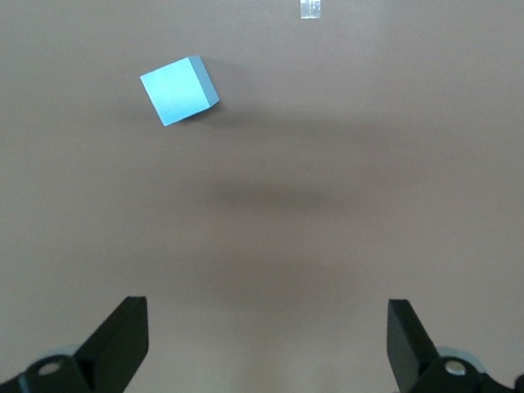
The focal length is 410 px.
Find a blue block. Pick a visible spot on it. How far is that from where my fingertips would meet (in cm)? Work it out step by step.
Where the fingertips would meet: at (269, 306), depth ≈ 16.4 cm
Blue block: at (181, 90), depth ≈ 46.1 cm
Forward = object depth - fingertip depth = 46.1 - 16.4 = 29.7 cm
Right of the fingertips ≈ -11.9 cm
Down from the fingertips ≈ -13.2 cm
Distance = √(forward² + right² + down²) = √(29.7² + (-11.9)² + (-13.2)²) = 34.6 cm
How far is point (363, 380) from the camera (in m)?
0.646
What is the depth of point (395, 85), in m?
0.520
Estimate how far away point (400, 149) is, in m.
0.543
